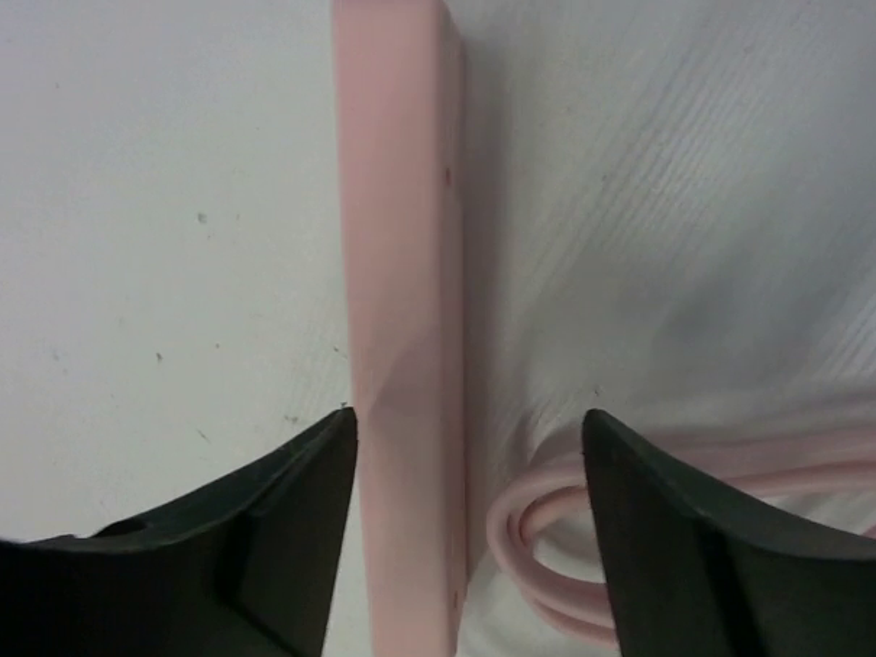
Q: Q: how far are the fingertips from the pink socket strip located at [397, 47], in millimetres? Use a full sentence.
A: The pink socket strip located at [397, 47] is located 95 mm from the end effector's fingertips.
